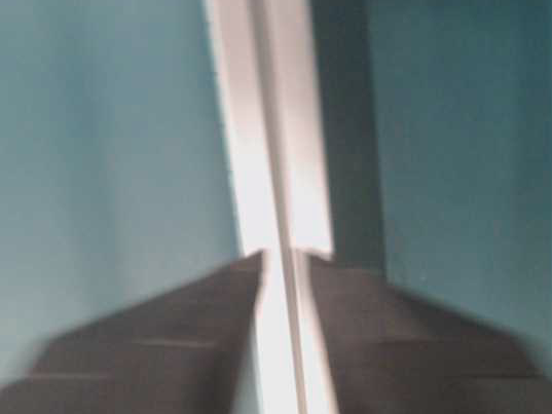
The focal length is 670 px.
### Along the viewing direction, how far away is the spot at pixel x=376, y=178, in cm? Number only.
25.6

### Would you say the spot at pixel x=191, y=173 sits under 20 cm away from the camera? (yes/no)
No

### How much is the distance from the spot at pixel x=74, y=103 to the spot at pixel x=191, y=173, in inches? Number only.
2.1

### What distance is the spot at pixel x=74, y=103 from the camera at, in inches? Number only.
10.3

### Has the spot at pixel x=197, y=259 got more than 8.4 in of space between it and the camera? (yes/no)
Yes

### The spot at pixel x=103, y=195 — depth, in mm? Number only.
274

